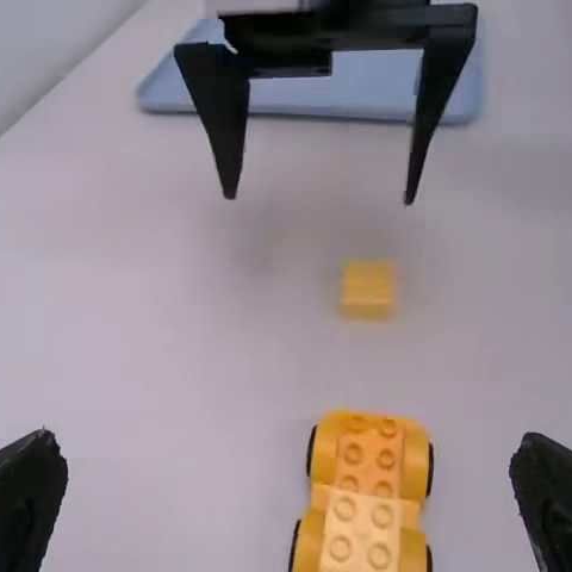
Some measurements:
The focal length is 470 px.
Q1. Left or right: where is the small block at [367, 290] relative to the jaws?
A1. right

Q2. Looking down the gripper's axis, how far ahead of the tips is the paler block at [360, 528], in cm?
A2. 6.1cm

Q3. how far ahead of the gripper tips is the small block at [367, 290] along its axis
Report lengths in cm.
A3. 20.2cm

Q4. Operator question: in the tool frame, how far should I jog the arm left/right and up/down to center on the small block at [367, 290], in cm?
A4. 5.4cm to the right; 6.0cm down

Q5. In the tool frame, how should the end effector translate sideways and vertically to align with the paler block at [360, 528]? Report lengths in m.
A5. 0.032m to the right; 0.104m down

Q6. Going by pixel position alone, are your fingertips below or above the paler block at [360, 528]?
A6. above

